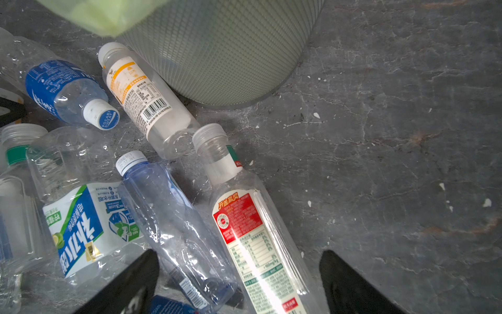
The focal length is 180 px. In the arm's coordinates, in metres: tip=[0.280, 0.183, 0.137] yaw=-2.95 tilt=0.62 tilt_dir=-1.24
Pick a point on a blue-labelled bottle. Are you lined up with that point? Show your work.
Blue-labelled bottle: at (65, 90)
Spot straight below the gripper: (244, 228)
Gap right in the image: about -0.202 m
Gap up in the image: about 0.136 m
Image right, in the arm's axes = (cos(yaw), sin(yaw)) = (cos(-2.95), sin(-2.95)) = (-0.982, -0.190)
Image up, in the arm's axes = (-sin(yaw), cos(yaw)) = (0.190, -0.982)
Move = gap right * image right + gap up * image up = -0.202 * (-0.982, -0.190) + 0.136 * (0.190, -0.982) = (0.224, -0.095) m
Target = tip + move = (0.280, 0.183) + (0.224, -0.095) = (0.504, 0.088) m
Distance to move = sqrt(0.224^2 + (-0.095)^2) = 0.243 m
Lined up (within 0.02 m)? 0.243 >= 0.02, so no
